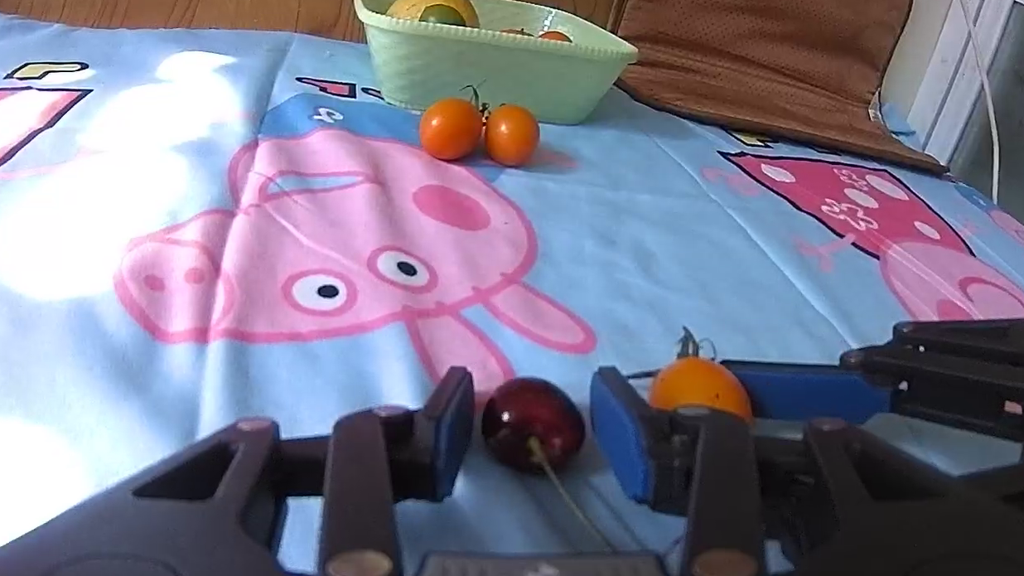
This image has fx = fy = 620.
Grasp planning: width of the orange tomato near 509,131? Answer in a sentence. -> I'd estimate 1.0 inches.
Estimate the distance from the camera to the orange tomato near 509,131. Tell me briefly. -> Somewhere near 11.6 inches.
